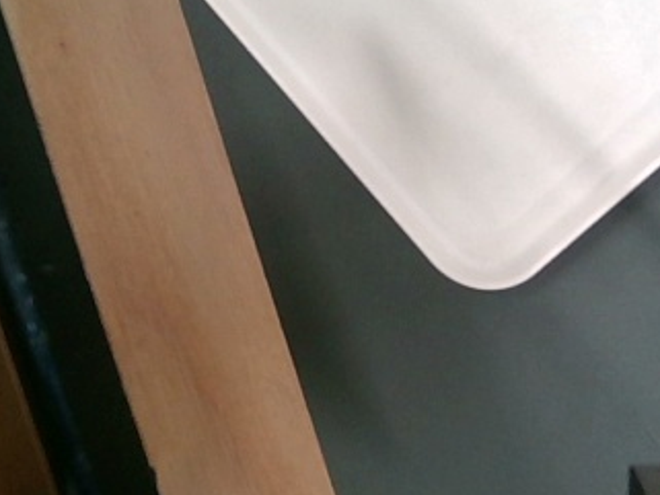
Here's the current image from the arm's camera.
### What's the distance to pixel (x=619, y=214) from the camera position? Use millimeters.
334 mm

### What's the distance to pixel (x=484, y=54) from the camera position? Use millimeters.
343 mm

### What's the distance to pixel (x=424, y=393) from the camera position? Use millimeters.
398 mm

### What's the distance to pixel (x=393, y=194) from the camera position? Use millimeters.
375 mm

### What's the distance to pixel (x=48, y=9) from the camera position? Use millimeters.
160 mm

